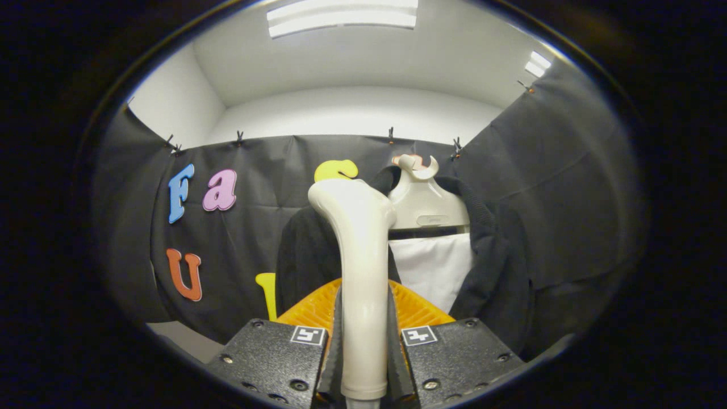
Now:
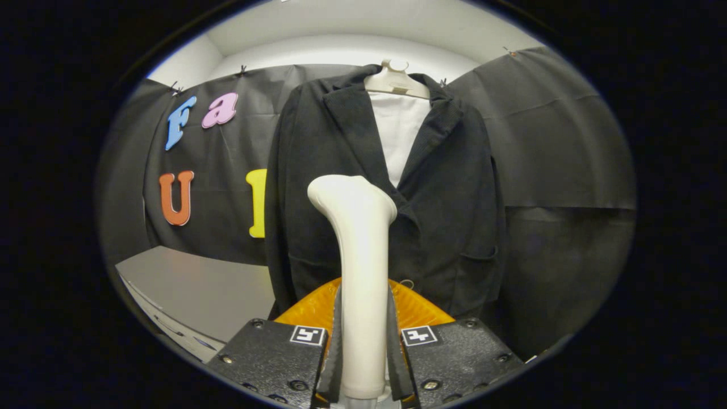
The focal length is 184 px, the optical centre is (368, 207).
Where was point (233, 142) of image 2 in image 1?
[237, 233]
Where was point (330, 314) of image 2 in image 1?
on the gripper
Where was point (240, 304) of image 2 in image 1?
out of view
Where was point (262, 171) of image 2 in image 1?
[271, 275]
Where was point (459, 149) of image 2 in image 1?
[503, 299]
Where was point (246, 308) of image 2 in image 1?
out of view
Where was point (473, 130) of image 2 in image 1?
[520, 261]
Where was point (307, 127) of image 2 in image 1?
hidden
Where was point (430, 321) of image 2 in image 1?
on the gripper
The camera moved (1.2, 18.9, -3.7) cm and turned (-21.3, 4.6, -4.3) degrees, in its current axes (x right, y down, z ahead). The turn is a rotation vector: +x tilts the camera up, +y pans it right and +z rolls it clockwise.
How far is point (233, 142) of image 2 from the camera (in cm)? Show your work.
Same point in image 1: (237, 233)
Lens distortion: too large to triangulate
Estimated depth ≈ 57.1 cm
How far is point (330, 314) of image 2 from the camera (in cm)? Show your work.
Same point in image 1: it moves with the camera, so can't triangulate
Estimated depth ≈ 8.7 cm
